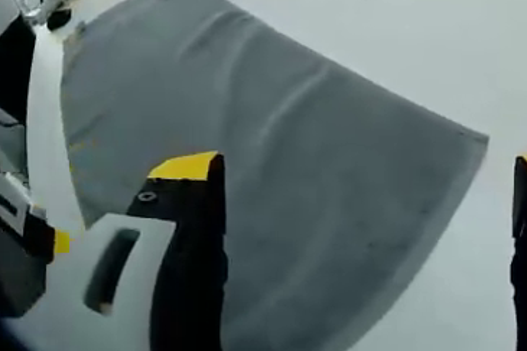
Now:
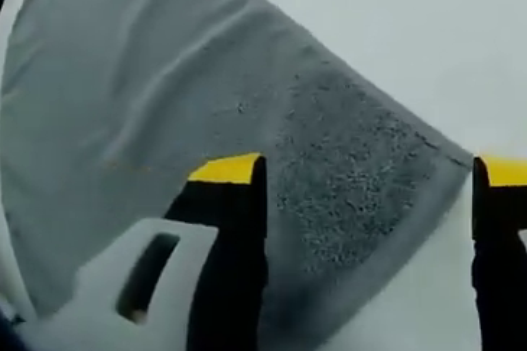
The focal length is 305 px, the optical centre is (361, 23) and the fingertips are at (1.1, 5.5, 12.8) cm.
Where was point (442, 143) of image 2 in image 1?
[466, 131]
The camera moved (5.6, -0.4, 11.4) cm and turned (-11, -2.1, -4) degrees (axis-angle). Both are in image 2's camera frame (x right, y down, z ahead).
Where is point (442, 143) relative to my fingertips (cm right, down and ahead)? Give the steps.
In image 1: (466, 131)
Lens distortion: too large to triangulate
Depth ~ 14.3 cm
Right of the camera ~ 4.1 cm
Down from the camera ~ 6.1 cm
Offset = (right, down, depth) - fingertips = (4.1, 6.1, 14.3) - (1.1, 5.5, 12.8) = (3.0, 0.6, 1.5) cm
Would the fingertips close on that exact spot? no
